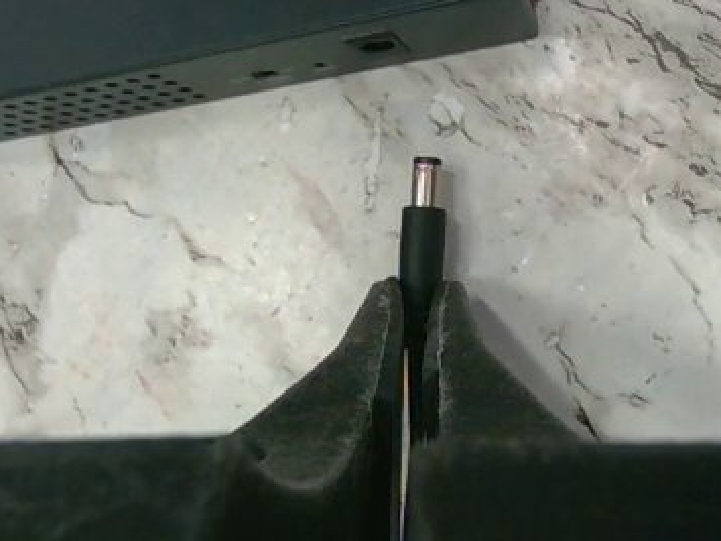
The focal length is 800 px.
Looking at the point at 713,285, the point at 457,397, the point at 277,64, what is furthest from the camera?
the point at 277,64

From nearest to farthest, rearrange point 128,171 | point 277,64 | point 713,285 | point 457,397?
point 457,397 → point 713,285 → point 277,64 → point 128,171

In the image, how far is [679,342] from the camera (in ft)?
0.448

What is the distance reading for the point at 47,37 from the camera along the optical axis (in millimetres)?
162

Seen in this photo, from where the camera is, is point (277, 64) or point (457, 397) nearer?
point (457, 397)

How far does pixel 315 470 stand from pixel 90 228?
5.21 inches

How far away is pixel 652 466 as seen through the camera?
3.2 cm

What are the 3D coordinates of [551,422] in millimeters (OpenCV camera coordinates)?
(20, 16, 84)

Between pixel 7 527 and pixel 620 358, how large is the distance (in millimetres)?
123

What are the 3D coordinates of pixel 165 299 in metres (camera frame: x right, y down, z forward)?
(-0.041, 0.006, 0.178)

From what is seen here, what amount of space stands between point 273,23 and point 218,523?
118 mm

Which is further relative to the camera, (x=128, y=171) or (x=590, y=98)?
(x=128, y=171)

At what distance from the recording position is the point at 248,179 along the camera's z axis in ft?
0.564

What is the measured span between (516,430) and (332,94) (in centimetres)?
10.2

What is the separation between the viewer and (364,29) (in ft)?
0.457

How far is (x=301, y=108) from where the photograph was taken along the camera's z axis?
0.551ft

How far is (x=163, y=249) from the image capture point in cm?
17.9

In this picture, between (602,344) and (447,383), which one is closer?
(447,383)

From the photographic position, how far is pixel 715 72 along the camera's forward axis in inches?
5.34

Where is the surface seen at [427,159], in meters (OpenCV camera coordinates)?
(0.013, -0.021, 0.149)

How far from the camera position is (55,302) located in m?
0.190

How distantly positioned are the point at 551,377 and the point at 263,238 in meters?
0.066
